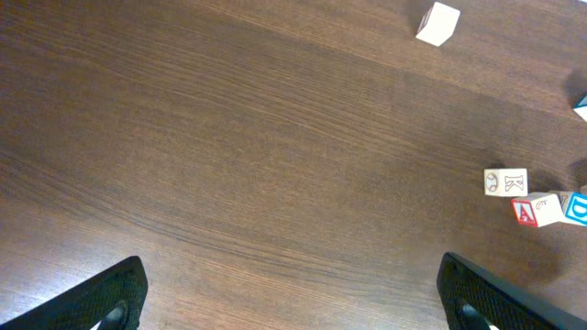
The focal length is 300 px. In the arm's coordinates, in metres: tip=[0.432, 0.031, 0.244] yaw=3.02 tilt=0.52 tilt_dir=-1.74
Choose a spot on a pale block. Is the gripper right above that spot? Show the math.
Pale block: pixel (537, 207)
Where the gripper would land: (287, 208)
Error right in the picture ≈ 0.273 m
Error up in the picture ≈ 0.004 m
Picture right, in the arm's axes = (cos(yaw), sin(yaw)) = (cos(3.02), sin(3.02)) = (-0.993, 0.121)
Picture up, in the arm's axes = (-sin(yaw), cos(yaw)) = (-0.121, -0.993)
Move = error right * picture right + error up * picture up = 0.273 * (-0.993, 0.121) + 0.004 * (-0.121, -0.993) = (-0.272, 0.029) m
New position = tip + move = (0.432, 0.031) + (-0.272, 0.029) = (0.160, 0.060) m
Length of the move = sqrt((-0.272)^2 + 0.029^2) = 0.274 m
Lined up (within 0.02 m)? 0.274 >= 0.02, so no
